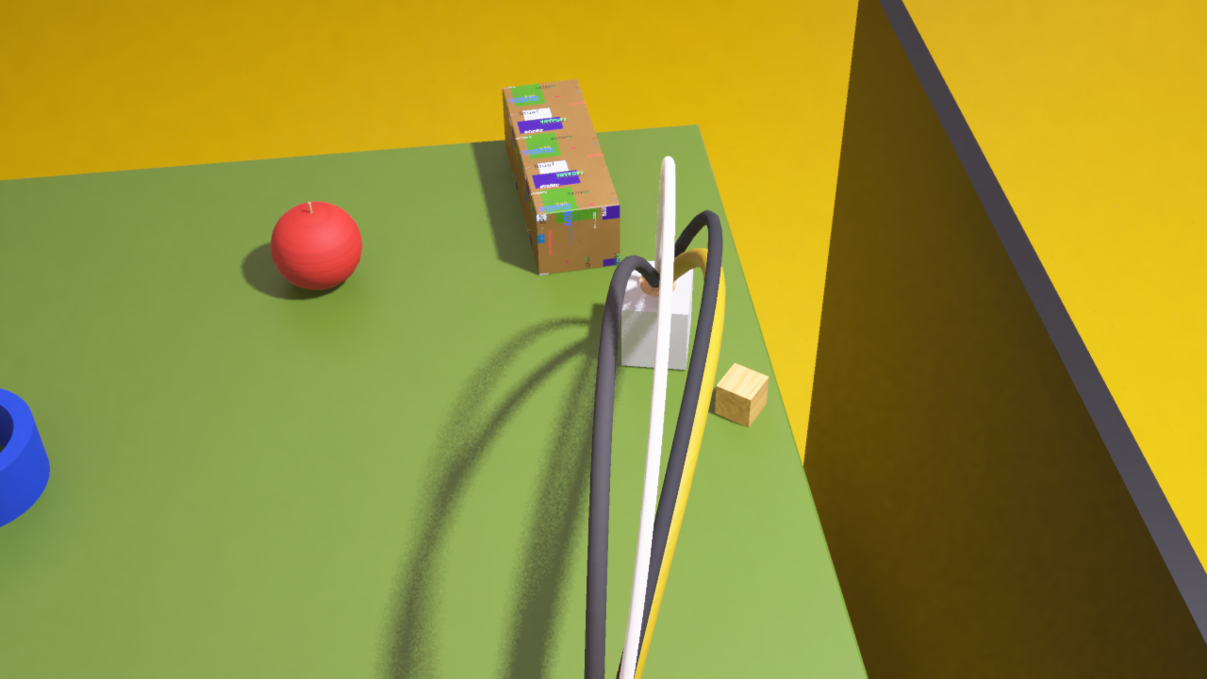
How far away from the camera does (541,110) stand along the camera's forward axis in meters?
1.359

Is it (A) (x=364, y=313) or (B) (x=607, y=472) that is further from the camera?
(A) (x=364, y=313)

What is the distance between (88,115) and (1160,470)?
1865mm

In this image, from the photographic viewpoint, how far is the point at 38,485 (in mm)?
1110

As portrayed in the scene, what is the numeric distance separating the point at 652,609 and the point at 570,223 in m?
0.479

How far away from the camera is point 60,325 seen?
1251 mm

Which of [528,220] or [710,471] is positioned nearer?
[710,471]

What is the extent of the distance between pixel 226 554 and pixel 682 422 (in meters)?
0.374

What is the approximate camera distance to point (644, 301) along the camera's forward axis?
1.175 meters

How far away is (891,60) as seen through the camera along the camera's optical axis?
1316mm

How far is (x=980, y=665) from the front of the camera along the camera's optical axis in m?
1.228

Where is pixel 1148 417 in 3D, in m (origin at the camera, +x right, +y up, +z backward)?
(0.760, -0.109, -2.160)

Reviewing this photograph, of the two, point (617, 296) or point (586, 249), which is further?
point (586, 249)

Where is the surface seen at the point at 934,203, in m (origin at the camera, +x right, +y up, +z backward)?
(0.264, 0.109, -1.234)

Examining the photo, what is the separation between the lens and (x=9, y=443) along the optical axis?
1.088 metres

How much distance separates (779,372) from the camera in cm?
223.2

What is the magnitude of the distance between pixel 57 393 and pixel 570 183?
0.439 m
